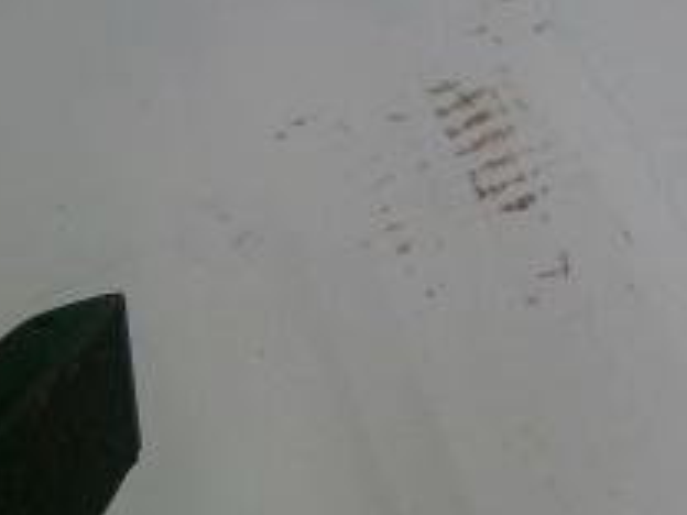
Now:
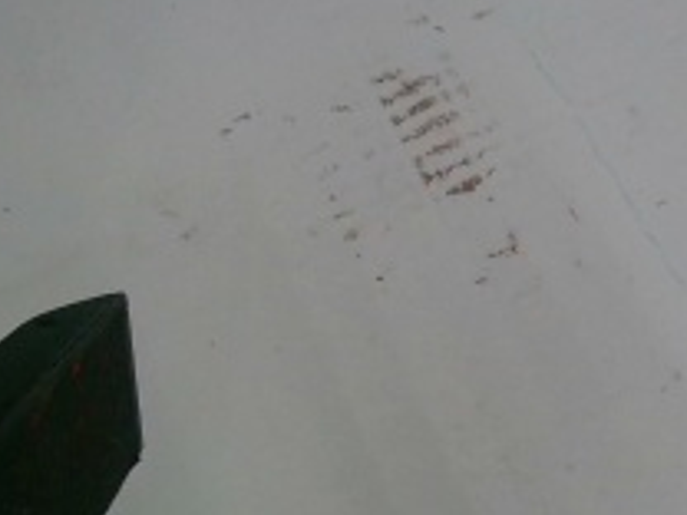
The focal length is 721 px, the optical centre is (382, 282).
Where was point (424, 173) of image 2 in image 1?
[478, 188]
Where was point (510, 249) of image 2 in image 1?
[562, 269]
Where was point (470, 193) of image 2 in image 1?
[524, 210]
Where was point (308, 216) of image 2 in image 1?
[361, 226]
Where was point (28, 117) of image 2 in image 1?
[84, 112]
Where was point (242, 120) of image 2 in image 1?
[297, 125]
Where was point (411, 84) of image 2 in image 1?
[468, 96]
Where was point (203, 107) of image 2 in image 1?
[258, 110]
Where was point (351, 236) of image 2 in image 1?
[403, 248]
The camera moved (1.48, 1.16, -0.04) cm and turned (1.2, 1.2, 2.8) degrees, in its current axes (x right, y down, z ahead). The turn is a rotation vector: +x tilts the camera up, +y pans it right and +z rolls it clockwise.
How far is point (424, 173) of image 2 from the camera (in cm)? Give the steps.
Same point in image 1: (478, 188)
Lens distortion: small
Corrected for the turn = (478, 188) rotated by (-1.2, -1.2, -2.8) degrees = (458, 199)
Shift in x = 458 - 424 = 34 px
Pixels from centre = 458 - 382 = 76 px
Depth = (focal length × move right - pixels from centre × move ahead) / shift = (721 × 1.48 - 76 × (-0.04)) / 34 = (1067.08 - (-3.04)) / 34 = 1070.12 / 34 = 31.5 cm
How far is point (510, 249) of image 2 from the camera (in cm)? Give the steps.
Same point in image 1: (562, 269)
Lens distortion: small
Corrected for the turn = (562, 269) rotated by (-1.2, -1.2, -2.8) degrees = (546, 276)
Shift in x = 546 - 510 = 36 px
Pixels from centre = 546 - 382 = 164 px
Depth = (focal length × move right - pixels from centre × move ahead) / shift = (721 × 1.48 - 164 × (-0.04)) / 36 = (1067.08 - (-6.56)) / 36 = 1073.64 / 36 = 29.8 cm
